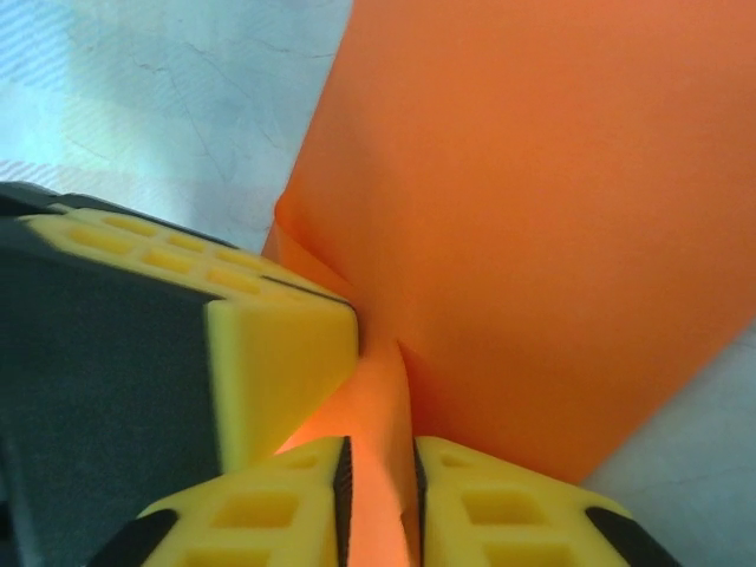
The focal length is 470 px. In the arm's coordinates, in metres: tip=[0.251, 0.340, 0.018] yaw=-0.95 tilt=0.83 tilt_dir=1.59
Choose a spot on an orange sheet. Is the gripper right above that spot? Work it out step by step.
Orange sheet: pixel (523, 182)
Going straight down, the gripper lands at: (399, 451)
Error right in the picture ≈ 0.027 m
Error up in the picture ≈ 0.053 m
Picture right, in the arm's axes = (cos(yaw), sin(yaw)) = (cos(-0.95), sin(-0.95)) = (0.582, -0.813)
Picture up, in the arm's axes = (-sin(yaw), cos(yaw)) = (0.813, 0.582)
Move = error right × picture right + error up × picture up = 0.027 × (0.582, -0.813) + 0.053 × (0.813, 0.582) = (0.059, 0.009) m
Goal = tip + move = (0.251, 0.340) + (0.059, 0.009) = (0.310, 0.349) m
Distance to move = √(0.059² + 0.009²) = 0.060 m
Lined up (within 0.02 m)? 0.060 ≥ 0.02, so no
